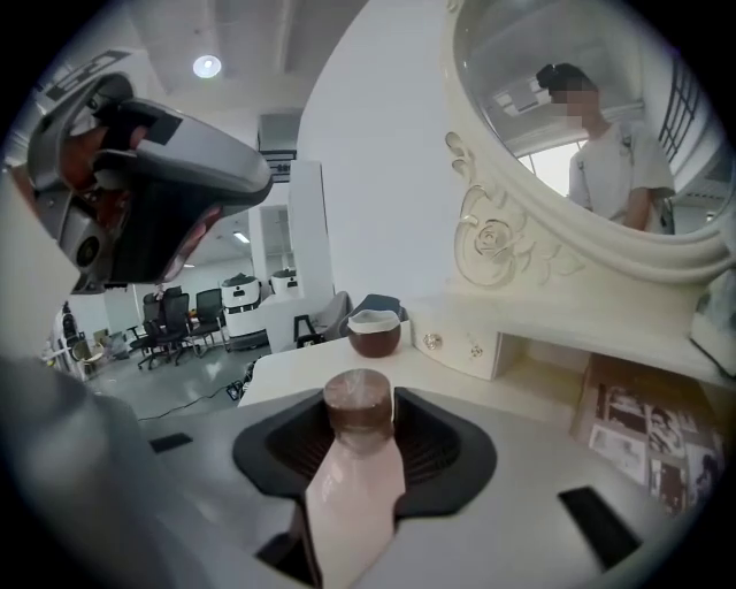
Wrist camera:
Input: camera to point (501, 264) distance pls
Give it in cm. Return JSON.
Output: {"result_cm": 23.4}
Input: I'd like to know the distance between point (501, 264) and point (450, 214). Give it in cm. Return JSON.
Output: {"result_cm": 15.4}
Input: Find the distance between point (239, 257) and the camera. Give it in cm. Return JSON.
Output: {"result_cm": 347.0}
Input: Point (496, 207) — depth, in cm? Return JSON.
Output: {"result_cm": 22.2}
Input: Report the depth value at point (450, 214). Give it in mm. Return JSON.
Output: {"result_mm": 320}
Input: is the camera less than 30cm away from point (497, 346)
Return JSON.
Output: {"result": true}
